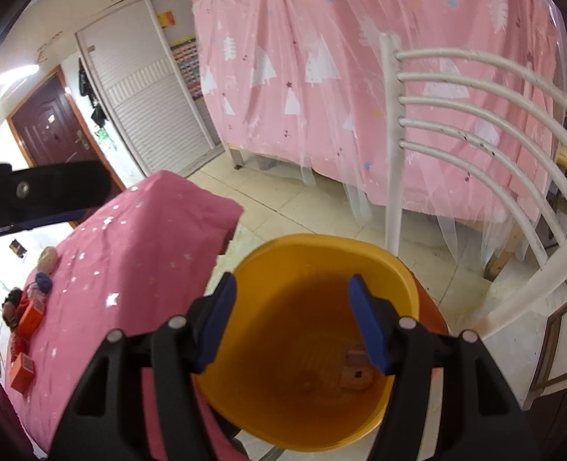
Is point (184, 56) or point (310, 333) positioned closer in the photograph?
point (310, 333)

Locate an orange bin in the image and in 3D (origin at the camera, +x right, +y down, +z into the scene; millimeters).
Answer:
(395,271), at (111, 42, 206)

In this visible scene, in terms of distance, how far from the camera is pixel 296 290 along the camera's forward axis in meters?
0.337

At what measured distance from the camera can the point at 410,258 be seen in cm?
87.9

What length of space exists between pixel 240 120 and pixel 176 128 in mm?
982

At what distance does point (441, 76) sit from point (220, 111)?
1.587m

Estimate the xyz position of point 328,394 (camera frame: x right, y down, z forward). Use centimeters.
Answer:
(7.0, 27.0, 30.0)

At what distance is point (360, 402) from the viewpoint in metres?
0.266

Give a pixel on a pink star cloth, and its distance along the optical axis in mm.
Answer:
[147, 242], 198 mm

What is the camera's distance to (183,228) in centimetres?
26.1

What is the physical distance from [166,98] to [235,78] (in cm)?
102.0

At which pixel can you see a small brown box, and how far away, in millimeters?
(357, 368), 313 millimeters

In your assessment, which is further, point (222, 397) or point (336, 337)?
point (336, 337)

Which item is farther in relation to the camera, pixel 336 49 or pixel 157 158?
pixel 157 158

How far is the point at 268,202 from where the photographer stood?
1447 millimetres

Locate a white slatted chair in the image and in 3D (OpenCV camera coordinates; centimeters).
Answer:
(473,138), at (22.5, -10.8, 18.3)

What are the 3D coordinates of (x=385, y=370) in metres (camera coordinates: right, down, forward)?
(0.034, 0.048, 0.061)

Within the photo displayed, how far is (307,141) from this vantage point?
3.441 feet

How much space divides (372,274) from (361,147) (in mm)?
705

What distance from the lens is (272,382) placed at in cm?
31.9

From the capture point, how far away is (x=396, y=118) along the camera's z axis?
285 mm
